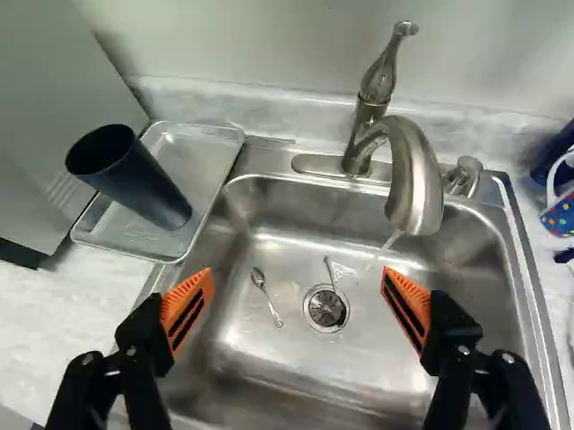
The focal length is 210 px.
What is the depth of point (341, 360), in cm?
47.1
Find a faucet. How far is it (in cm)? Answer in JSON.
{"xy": [413, 176], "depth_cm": 19.5}
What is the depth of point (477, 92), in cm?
37.1
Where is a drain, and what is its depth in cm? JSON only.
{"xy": [325, 309], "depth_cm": 52.6}
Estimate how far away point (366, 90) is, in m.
0.297
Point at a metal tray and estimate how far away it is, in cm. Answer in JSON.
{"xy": [208, 183], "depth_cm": 44.7}
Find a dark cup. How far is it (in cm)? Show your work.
Position in the image: (134, 176)
Edges: (118, 202), (149, 152)
Apparent size = √((149 - 118)² + (202 - 152)²) = 59 px
Actual size ≈ 8.3 cm
Depth = focal length · actual size / apparent size = 210 · 8.3 / 59 = 29.5 cm
